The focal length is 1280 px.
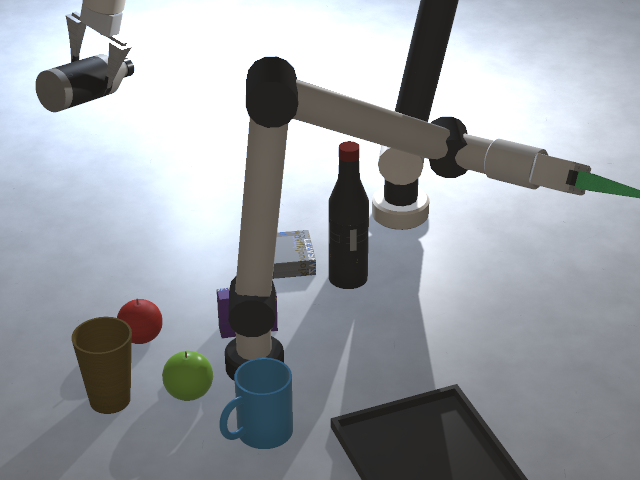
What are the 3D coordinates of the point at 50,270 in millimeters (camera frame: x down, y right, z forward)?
(47, -416, 1969)

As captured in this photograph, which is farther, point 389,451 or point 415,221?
point 415,221

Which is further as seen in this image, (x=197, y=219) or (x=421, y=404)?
(x=197, y=219)

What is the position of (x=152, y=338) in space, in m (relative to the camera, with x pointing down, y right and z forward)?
(0.139, -0.237, 1.802)

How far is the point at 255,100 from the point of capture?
1.499 m

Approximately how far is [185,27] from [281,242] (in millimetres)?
879

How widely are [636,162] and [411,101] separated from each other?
1.665 feet

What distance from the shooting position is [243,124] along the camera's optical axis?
234.8 centimetres

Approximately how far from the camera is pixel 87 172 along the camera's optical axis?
2.210 metres

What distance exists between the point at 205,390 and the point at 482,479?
1.260ft

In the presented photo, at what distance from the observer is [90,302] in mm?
1901

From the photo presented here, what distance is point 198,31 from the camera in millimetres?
2681

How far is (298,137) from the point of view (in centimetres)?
230.7

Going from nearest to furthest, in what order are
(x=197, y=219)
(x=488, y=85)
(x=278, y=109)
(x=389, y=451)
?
(x=278, y=109) → (x=389, y=451) → (x=197, y=219) → (x=488, y=85)

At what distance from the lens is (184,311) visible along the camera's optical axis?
1.881 meters

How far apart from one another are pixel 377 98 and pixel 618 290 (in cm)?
70.4

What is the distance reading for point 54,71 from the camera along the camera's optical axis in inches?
76.63

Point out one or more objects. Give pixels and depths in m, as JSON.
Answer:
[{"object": "cup", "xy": [105, 367], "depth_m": 1.641}, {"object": "bottle", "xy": [348, 222], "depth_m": 1.857}]
